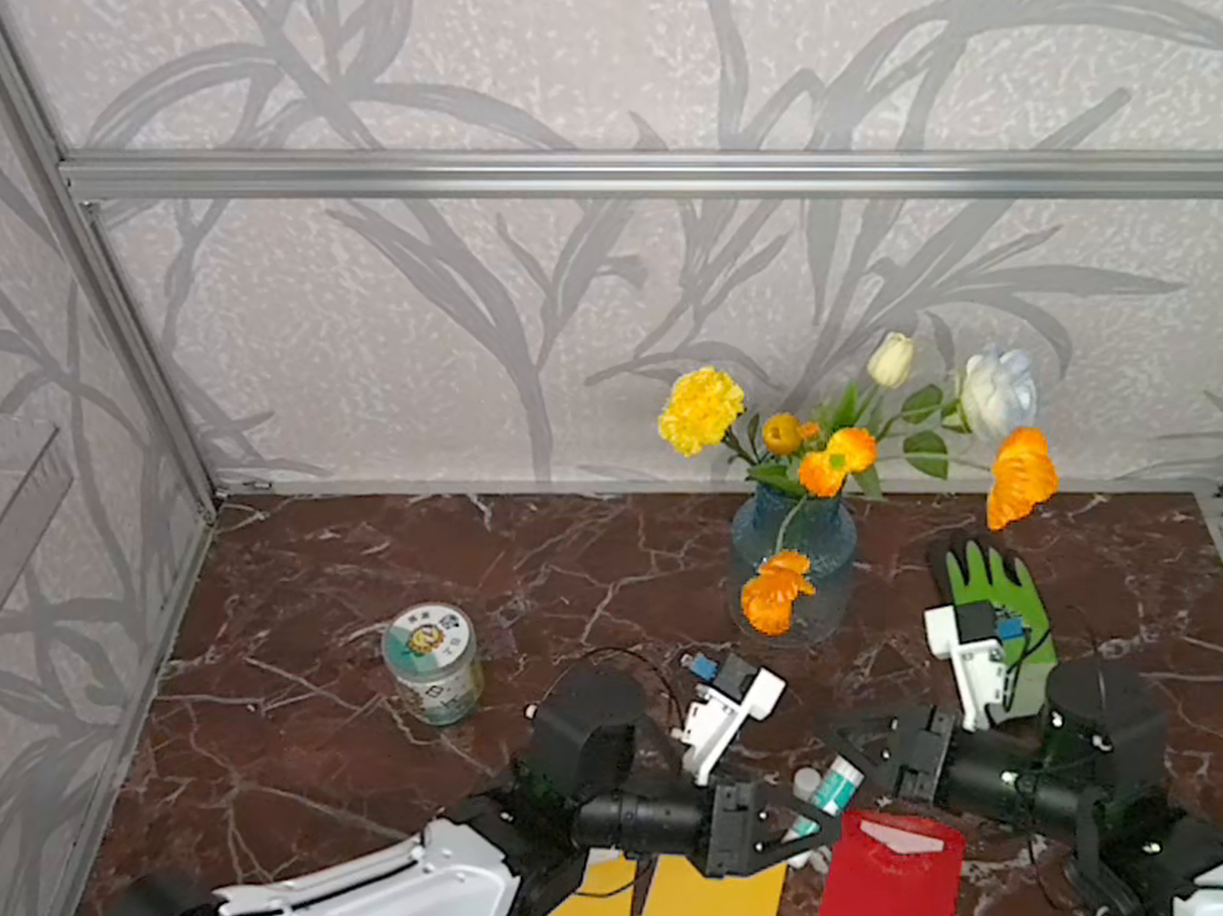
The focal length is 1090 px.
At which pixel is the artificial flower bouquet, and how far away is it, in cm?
(992, 419), 83.2 cm
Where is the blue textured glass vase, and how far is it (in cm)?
(820, 528), 101.4 cm
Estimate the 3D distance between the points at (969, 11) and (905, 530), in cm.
51.7
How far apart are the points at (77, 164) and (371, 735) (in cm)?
57.1
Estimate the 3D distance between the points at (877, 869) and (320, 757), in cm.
52.1
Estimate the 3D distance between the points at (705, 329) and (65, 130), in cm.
60.1
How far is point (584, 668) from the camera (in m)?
0.694
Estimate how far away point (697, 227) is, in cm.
103.0
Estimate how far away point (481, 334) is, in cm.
111.6
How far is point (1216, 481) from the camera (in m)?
1.266
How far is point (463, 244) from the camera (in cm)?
103.7
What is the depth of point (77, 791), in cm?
102.3
